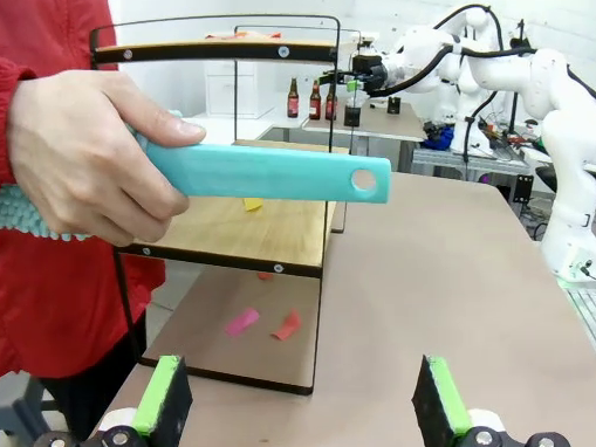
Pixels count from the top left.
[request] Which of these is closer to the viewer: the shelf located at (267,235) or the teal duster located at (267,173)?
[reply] The teal duster, by the look of it.
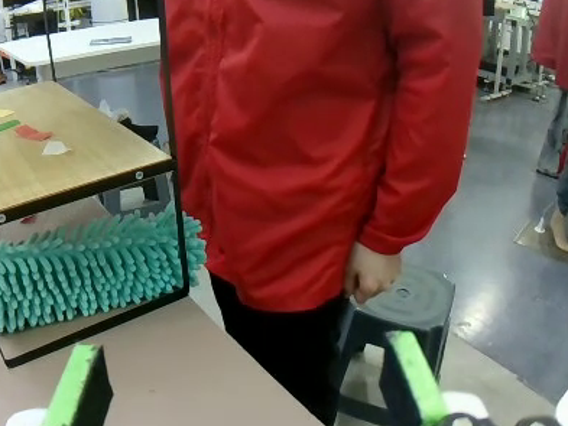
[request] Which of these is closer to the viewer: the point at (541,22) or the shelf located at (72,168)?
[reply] The shelf located at (72,168), by the look of it.
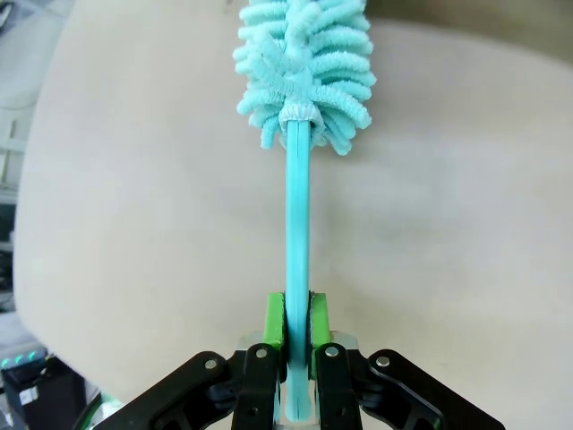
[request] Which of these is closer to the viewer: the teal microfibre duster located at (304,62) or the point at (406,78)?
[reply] The teal microfibre duster located at (304,62), by the look of it.
